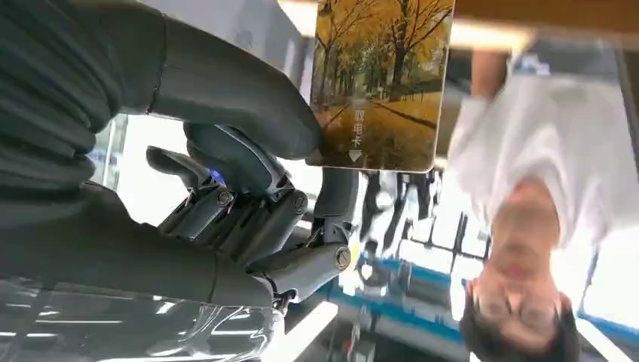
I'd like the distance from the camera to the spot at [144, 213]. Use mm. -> Approx. 3369 mm
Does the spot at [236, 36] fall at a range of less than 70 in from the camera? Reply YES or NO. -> YES
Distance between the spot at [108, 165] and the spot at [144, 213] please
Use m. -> Approx. 0.640 m
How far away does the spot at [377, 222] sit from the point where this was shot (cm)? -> Approx. 186.9 cm
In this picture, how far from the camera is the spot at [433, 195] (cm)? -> Approx. 425.7 cm
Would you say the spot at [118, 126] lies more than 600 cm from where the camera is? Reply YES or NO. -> NO
